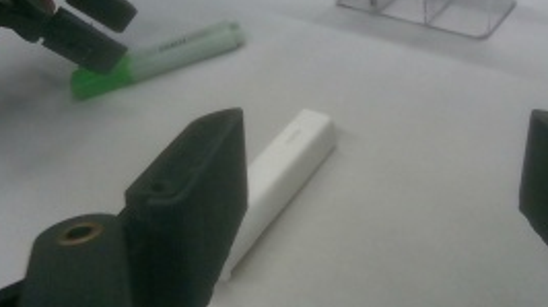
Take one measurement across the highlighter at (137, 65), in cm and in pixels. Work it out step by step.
Actual span ≈ 11.9 cm
Edges: (70, 88), (240, 31)
Span in the image = √((240 - 70)² + (88 - 31)²) = 179 px
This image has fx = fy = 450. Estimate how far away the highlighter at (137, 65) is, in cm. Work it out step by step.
Distance from the camera = focal length × actual span / span in the image = 450 × 11.9 / 179 = 29.9 cm
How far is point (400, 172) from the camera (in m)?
0.218
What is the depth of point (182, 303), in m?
0.069
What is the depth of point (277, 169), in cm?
20.0
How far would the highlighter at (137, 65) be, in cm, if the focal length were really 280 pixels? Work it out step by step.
Distance from the camera = focal length × actual span / span in the image = 280 × 11.9 / 179 = 18.6 cm
